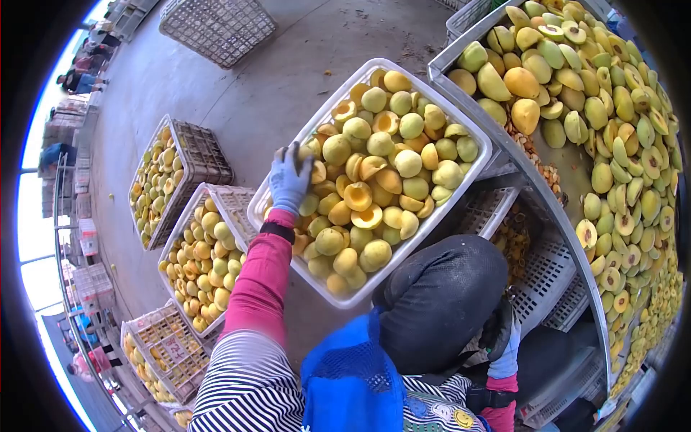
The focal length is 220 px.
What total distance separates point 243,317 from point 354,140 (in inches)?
15.68

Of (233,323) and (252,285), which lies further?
(252,285)

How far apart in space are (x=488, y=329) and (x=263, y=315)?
39.8 cm

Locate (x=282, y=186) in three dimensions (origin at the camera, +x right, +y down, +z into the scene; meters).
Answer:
(-0.145, -0.071, 0.419)

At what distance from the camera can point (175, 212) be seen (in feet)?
2.114

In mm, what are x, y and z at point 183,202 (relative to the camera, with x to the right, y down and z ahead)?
(-651, -74, 649)

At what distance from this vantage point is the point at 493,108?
256 mm

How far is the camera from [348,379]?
0.197 meters

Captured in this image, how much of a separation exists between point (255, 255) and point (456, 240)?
1.063 ft

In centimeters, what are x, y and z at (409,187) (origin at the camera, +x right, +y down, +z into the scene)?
(11.3, -7.3, 45.4)

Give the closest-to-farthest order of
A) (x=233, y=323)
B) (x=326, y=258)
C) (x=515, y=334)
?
(x=233, y=323)
(x=515, y=334)
(x=326, y=258)

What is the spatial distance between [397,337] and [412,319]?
43mm

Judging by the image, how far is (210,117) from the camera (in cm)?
81.4

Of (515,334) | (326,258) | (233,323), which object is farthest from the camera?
(326,258)

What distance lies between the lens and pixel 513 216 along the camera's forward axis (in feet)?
2.098

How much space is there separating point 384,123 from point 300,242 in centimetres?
33.4

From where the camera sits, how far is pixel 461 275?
0.268 meters

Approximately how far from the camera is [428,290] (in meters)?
0.299

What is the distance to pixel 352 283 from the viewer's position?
0.491 m

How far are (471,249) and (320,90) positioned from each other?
2.471 feet

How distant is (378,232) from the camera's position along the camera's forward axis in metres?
0.500

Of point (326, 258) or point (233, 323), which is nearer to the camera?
point (233, 323)
